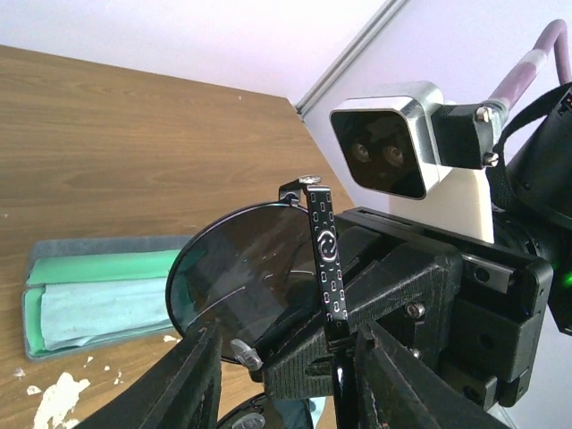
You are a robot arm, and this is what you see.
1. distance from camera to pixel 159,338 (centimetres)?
38.1
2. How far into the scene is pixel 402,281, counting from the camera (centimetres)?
13.0
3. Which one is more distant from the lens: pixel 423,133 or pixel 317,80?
pixel 317,80
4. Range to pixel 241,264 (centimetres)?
10.3
